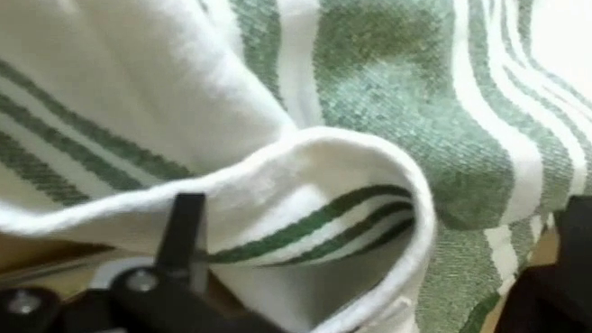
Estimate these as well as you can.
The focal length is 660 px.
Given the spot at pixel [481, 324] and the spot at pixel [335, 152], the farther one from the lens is the spot at pixel [481, 324].
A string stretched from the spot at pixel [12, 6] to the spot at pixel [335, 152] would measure 86 mm.
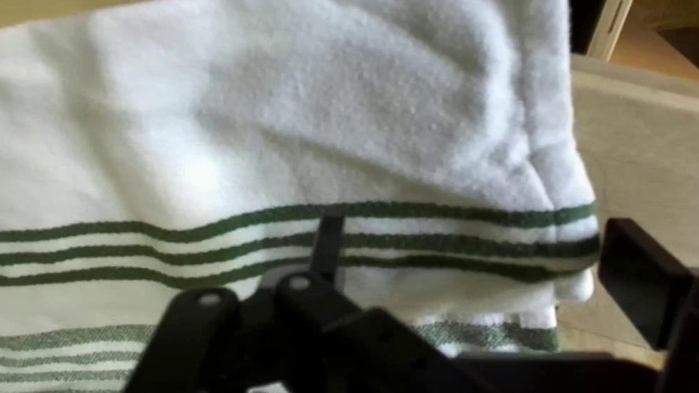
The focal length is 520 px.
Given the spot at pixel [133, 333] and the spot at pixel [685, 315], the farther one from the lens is the spot at pixel [133, 333].
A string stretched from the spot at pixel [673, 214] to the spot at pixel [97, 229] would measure 219 mm.
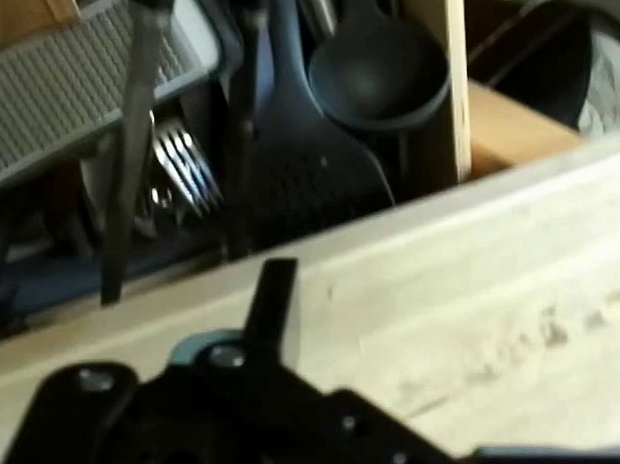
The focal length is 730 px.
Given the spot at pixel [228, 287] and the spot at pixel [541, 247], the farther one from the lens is the spot at pixel [541, 247].
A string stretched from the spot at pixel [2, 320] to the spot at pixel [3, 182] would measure 82 mm.
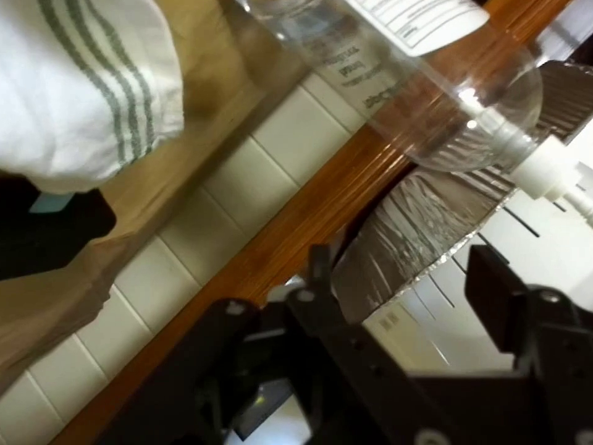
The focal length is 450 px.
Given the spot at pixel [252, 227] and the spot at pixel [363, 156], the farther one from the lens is the spot at pixel [252, 227].
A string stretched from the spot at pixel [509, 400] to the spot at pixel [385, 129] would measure 223 mm.
